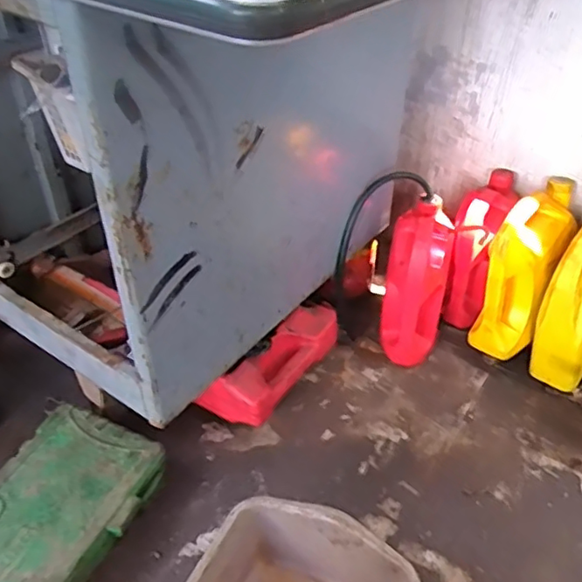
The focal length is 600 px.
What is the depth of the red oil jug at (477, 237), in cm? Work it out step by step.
Endpoints: (501, 168), (447, 324)
True span ≈ 34.6 cm
Apparent span = sqrt((501 - 447)^2 + (324 - 168)^2) = 165 px
Distance from the camera = focal length * true span / apparent span = 600 * 34.6 / 165 = 125.8 cm
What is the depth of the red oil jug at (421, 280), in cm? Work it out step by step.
Endpoints: (434, 195), (409, 366)
True span ≈ 34.2 cm
Apparent span = sqrt((434 - 409)^2 + (366 - 195)^2) = 173 px
Distance from the camera = focal length * true span / apparent span = 600 * 34.2 / 173 = 118.6 cm
